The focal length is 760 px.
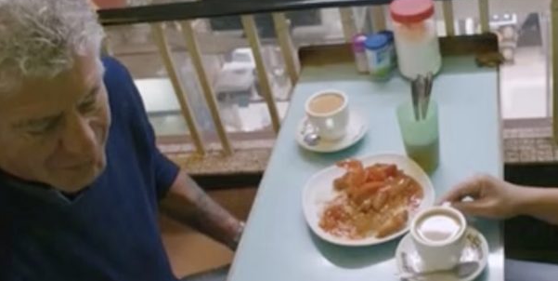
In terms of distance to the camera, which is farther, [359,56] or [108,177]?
[359,56]

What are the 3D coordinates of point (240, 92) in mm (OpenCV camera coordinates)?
(-132, -167, 2692)

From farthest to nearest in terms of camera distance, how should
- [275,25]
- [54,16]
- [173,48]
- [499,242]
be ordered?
[173,48]
[275,25]
[499,242]
[54,16]

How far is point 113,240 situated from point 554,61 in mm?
1175

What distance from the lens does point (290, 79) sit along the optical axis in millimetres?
2095

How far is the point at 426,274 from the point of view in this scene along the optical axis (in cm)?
129

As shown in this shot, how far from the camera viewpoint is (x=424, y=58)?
66.5 inches

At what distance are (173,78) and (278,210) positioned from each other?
76cm

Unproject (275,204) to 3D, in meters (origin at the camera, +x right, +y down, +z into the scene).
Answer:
(-0.01, 0.13, 1.52)

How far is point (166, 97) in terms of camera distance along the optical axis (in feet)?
8.62

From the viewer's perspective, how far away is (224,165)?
2.25m

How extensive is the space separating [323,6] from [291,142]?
36cm

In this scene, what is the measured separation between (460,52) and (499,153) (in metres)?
0.36

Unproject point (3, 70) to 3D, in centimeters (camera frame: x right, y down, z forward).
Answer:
(-38, -10, 109)

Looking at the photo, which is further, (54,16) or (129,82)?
(129,82)

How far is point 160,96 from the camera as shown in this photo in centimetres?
264

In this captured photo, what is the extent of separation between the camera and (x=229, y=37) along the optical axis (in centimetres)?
265

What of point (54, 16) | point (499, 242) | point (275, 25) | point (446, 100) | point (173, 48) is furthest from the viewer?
point (173, 48)

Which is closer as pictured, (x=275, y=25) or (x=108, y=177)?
(x=108, y=177)

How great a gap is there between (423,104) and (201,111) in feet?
4.15

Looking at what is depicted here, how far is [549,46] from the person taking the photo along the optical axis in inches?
87.1

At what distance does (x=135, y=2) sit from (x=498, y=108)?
1.61m

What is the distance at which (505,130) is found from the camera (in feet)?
6.93
